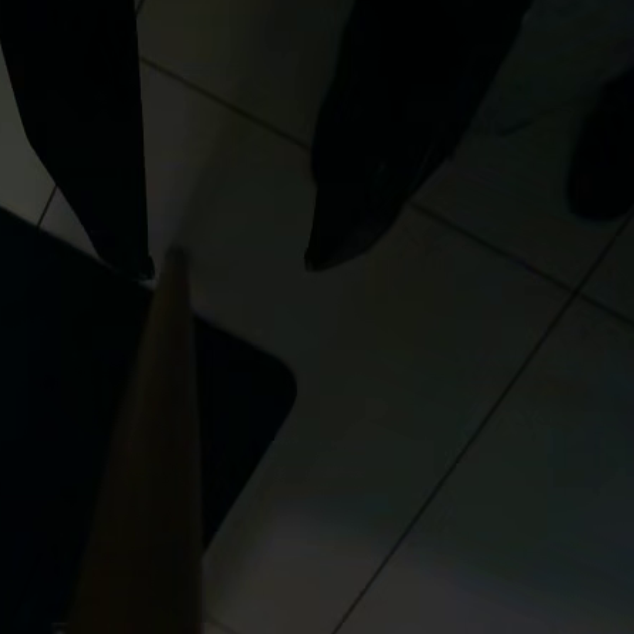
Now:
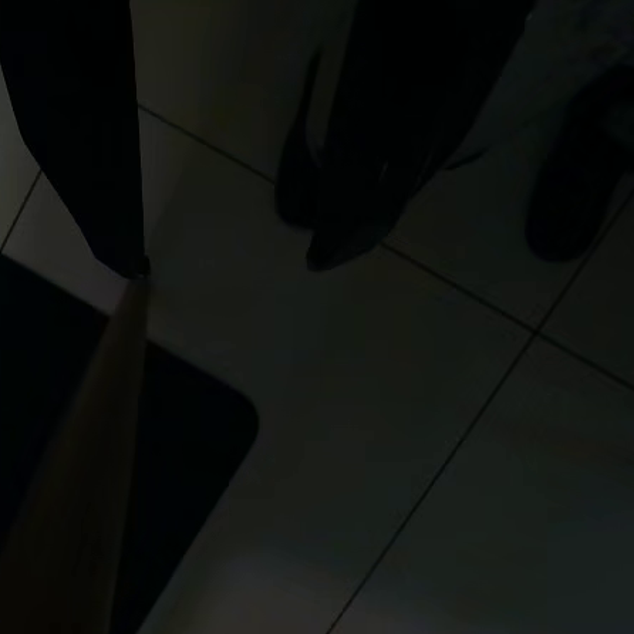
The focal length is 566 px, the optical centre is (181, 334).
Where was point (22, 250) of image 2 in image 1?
[59, 225]
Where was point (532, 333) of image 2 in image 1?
[571, 294]
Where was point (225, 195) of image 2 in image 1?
[260, 164]
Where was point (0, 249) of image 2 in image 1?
[38, 224]
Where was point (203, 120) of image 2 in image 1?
[237, 88]
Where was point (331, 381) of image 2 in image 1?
[368, 346]
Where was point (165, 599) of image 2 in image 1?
[208, 558]
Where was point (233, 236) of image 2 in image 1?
[269, 205]
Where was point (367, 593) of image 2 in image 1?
[404, 550]
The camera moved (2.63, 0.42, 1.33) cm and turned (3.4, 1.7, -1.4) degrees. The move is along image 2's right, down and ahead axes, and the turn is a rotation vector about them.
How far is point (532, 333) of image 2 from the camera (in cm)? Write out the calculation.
In image 1: (571, 294)
Lens distortion: too large to triangulate
Estimated depth ≈ 63.4 cm
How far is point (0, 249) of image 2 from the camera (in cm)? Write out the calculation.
In image 1: (38, 224)
Lens distortion: small
Without the rotation = (38, 224) rotated by (-3.4, -1.7, 1.4) degrees = (24, 254)
Parallax in x = 24 - 0 = 24 px
Pixels from centre = 24 - 181 = -157 px
Depth = (focal length * move right - pixels from centre * move ahead) / parallax = (566 * 2.63 - (-157) * 1.33) / 24 = (1488.58 - (-208.81)) / 24 = 1697.39 / 24 = 70.7 cm
